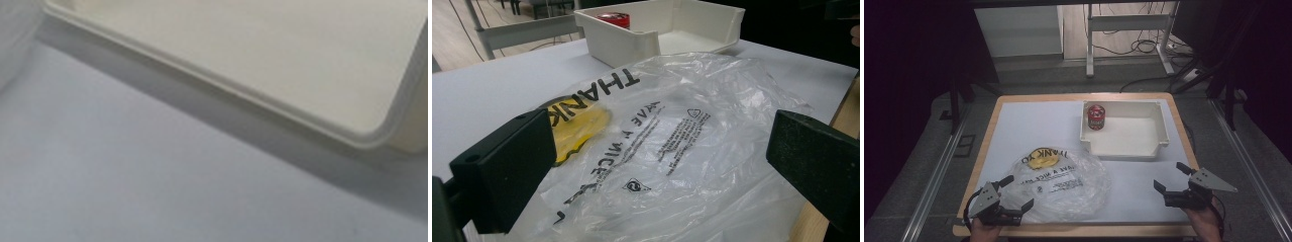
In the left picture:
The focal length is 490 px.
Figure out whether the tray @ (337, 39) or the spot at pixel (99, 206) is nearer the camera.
The spot at pixel (99, 206) is in front.
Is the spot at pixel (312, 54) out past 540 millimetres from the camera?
No.
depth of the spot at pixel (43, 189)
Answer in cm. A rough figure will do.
Depth: 22 centimetres.
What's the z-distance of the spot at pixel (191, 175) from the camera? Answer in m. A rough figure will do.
Approximately 0.23 metres.
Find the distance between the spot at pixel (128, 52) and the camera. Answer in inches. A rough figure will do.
Estimated at 12 inches.
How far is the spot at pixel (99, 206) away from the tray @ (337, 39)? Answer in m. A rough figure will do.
~0.19 metres
